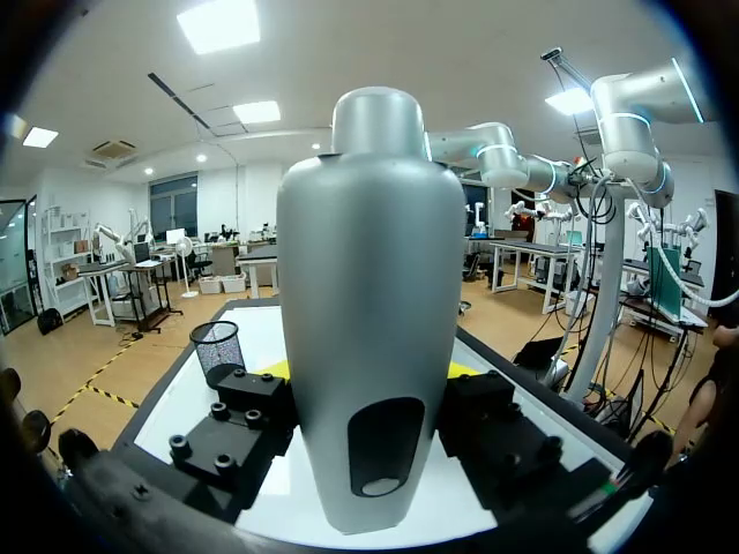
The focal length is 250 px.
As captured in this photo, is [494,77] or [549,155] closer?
[494,77]

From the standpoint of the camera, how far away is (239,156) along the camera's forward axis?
4.074 m

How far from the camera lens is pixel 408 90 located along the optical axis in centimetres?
234.5

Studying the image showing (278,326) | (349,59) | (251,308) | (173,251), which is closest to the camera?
(278,326)

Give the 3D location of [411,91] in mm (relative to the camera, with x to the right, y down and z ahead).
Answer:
(512, -2149, 2360)

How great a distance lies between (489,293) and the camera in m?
3.291

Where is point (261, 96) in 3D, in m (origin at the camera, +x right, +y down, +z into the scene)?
(-1.286, -2.064, 2.167)

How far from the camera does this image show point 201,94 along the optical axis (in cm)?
167.3

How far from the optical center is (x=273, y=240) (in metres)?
3.938

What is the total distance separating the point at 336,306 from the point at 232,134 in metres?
4.352

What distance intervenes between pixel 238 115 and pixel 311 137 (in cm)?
147.5

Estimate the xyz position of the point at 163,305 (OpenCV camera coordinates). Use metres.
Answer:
(-2.852, 0.503, 2.464)

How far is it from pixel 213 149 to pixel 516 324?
5.287m

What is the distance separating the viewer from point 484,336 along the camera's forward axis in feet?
6.641

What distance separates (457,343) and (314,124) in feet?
12.807

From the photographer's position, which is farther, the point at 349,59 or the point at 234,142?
the point at 234,142

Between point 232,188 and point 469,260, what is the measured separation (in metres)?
5.031

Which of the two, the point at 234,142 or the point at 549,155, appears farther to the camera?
the point at 549,155

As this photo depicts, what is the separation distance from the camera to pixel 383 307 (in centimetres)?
6.1

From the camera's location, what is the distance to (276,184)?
477.2 centimetres

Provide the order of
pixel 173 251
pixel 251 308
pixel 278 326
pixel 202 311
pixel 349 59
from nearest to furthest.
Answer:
pixel 278 326 < pixel 251 308 < pixel 349 59 < pixel 202 311 < pixel 173 251

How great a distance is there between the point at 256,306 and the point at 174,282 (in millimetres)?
5132

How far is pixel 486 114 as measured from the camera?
107.10 inches
